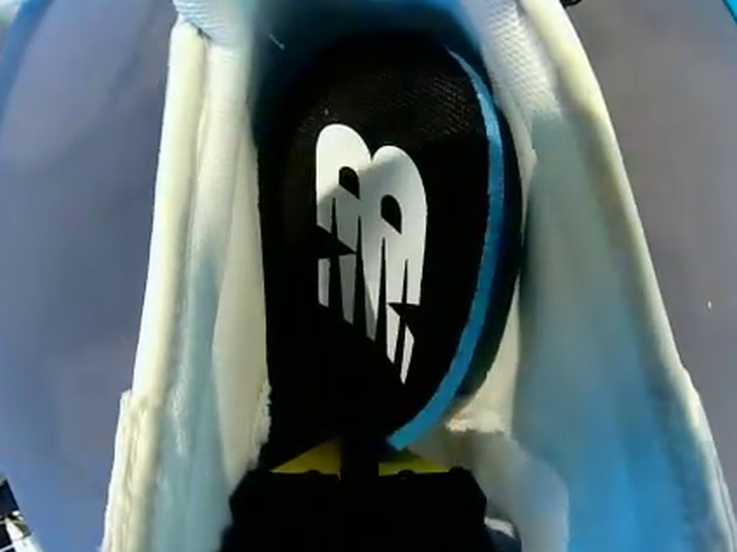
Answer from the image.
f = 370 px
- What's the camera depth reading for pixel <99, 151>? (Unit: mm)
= 144
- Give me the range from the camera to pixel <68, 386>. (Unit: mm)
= 145
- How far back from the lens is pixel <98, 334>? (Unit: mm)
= 142
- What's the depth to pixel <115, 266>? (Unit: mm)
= 141
